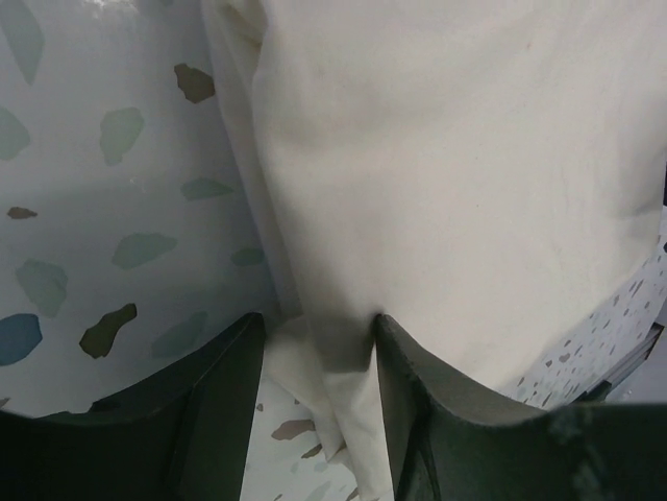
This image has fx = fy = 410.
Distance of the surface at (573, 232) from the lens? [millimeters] 211
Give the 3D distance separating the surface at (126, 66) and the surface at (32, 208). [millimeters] 40
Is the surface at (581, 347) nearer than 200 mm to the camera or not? no
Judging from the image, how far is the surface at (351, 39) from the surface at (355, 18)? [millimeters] 5
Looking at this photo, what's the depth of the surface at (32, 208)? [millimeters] 95
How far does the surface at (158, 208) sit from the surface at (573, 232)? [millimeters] 198
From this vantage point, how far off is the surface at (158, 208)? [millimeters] 113
